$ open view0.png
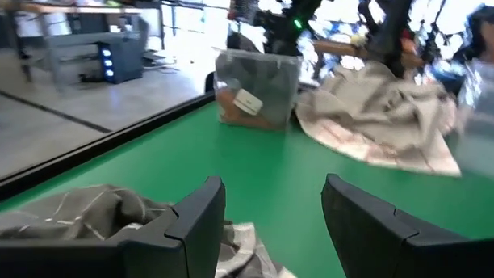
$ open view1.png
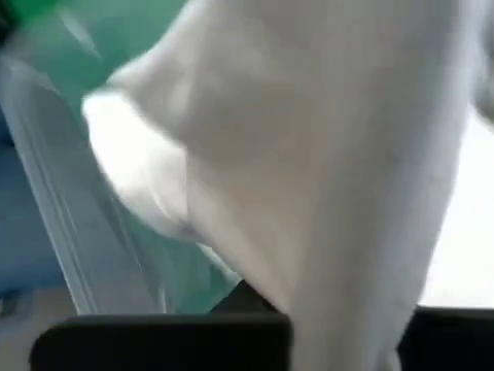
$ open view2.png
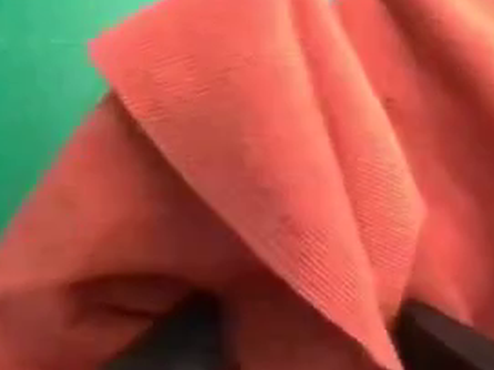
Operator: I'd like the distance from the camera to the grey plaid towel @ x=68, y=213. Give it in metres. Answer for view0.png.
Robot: 0.19
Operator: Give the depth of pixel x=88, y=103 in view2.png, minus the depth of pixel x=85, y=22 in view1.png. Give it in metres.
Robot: -0.24
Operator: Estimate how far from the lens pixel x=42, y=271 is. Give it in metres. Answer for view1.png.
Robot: 0.57
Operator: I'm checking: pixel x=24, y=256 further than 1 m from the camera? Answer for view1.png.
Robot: Nope
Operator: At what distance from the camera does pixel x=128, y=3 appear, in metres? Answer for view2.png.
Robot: 0.11
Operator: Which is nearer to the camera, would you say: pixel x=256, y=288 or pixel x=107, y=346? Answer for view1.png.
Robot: pixel x=107, y=346
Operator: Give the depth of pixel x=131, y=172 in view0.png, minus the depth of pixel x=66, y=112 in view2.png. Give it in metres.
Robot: 0.26
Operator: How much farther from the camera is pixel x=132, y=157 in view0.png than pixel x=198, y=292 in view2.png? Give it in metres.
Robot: 0.31
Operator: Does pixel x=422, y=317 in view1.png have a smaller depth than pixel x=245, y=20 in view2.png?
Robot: Yep
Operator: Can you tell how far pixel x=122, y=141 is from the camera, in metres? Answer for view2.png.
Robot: 0.09
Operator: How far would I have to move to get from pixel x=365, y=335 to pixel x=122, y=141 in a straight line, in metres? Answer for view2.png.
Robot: 0.05
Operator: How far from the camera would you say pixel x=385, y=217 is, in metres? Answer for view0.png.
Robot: 0.07
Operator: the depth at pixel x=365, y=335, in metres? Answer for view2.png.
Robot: 0.08
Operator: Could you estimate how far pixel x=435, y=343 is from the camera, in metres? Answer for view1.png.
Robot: 0.03
